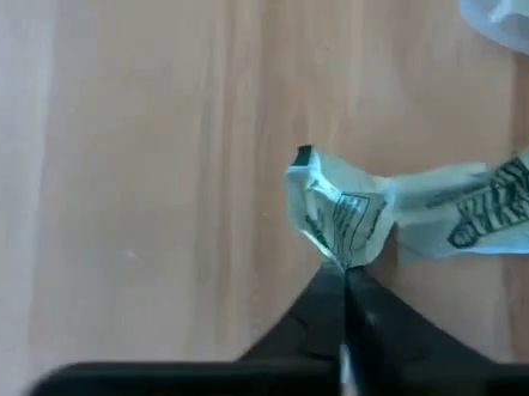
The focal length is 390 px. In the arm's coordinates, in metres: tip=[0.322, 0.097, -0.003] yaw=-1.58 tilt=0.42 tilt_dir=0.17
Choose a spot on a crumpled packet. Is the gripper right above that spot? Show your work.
Crumpled packet: at (338, 215)
Going straight down, the gripper lands at: (346, 286)
Offset right in the image ≈ -0.002 m
Offset up in the image ≈ 0.020 m
Image right, in the arm's axes = (cos(yaw), sin(yaw)) = (cos(-1.58), sin(-1.58)) = (-0.009, -1.000)
Image up, in the arm's axes = (-sin(yaw), cos(yaw)) = (1.000, -0.009)
Move = offset right * image right + offset up * image up = -0.002 * (-0.009, -1.000) + 0.020 * (1.000, -0.009) = (0.020, 0.002) m
Target = tip + move = (0.322, 0.097) + (0.020, 0.002) = (0.342, 0.099) m
Length of the move = sqrt(0.020^2 + 0.002^2) = 0.02010 m
Lined up (within 0.02 m)? 0.02010 >= 0.02, so no
